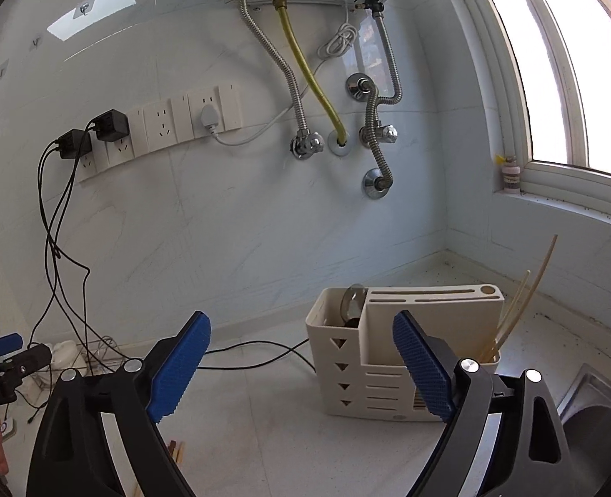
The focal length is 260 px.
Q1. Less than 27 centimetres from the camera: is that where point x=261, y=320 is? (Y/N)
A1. N

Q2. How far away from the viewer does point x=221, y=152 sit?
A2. Depth: 41.1 centimetres.

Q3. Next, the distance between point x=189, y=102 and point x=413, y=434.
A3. Just about 60.6 centimetres.

